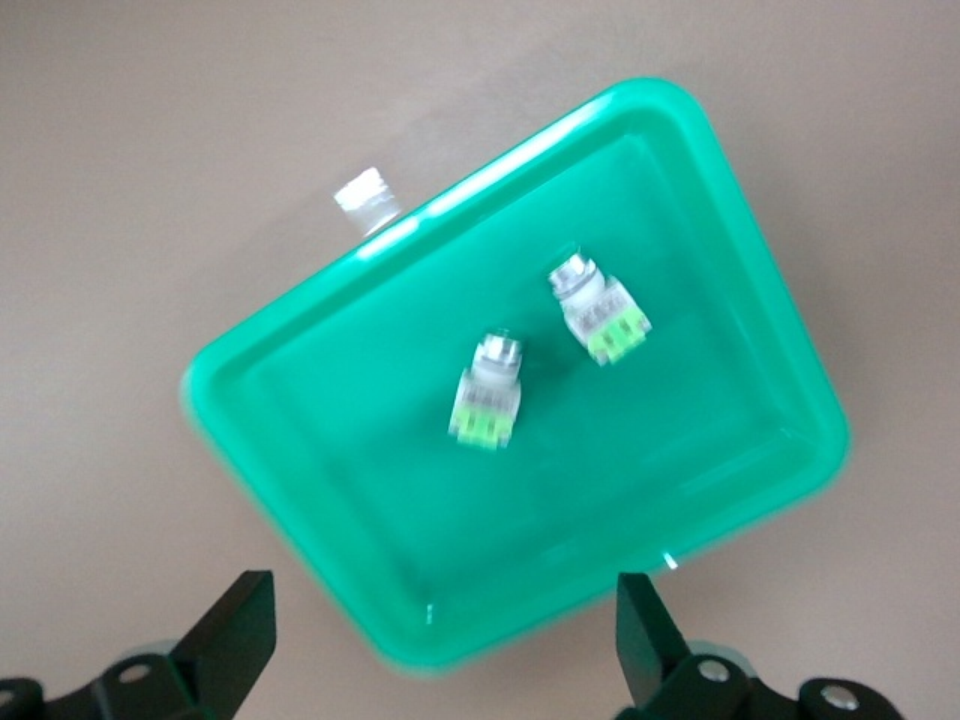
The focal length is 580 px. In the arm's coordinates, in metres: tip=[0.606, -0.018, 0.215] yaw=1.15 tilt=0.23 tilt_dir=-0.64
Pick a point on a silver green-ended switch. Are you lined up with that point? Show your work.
Silver green-ended switch: pixel (488, 393)
Going straight down, the gripper lands at: (482, 376)
Gap right in the picture ≈ 0.003 m
Gap up in the picture ≈ -0.010 m
Picture right, in the arm's axes = (cos(yaw), sin(yaw)) = (cos(1.15), sin(1.15)) = (0.408, 0.913)
Picture up, in the arm's axes = (-sin(yaw), cos(yaw)) = (-0.913, 0.408)
Move = gap right * picture right + gap up * picture up = 0.003 * (0.408, 0.913) + (-0.010) * (-0.913, 0.408) = (0.010, -0.001) m
New position = tip + move = (0.606, -0.018) + (0.010, -0.001) = (0.616, -0.019) m
Length of the move = sqrt(0.010^2 + (-0.001)^2) = 0.010 m
Lined up (within 0.02 m)? 0.010 < 0.02, so yes
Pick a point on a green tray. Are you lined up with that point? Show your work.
Green tray: pixel (452, 546)
Going straight down, the gripper lands at: (482, 376)
Gap right in the picture ≈ -0.024 m
Gap up in the picture ≈ -0.129 m
Picture right, in the arm's axes = (cos(yaw), sin(yaw)) = (cos(1.15), sin(1.15)) = (0.408, 0.913)
Picture up, in the arm's axes = (-sin(yaw), cos(yaw)) = (-0.913, 0.408)
Move = gap right * picture right + gap up * picture up = -0.024 * (0.408, 0.913) + (-0.129) * (-0.913, 0.408) = (0.108, -0.075) m
New position = tip + move = (0.606, -0.018) + (0.108, -0.075) = (0.714, -0.093) m
Length of the move = sqrt(0.108^2 + (-0.075)^2) = 0.131 m
Lined up (within 0.02 m)? 0.131 >= 0.02, so no
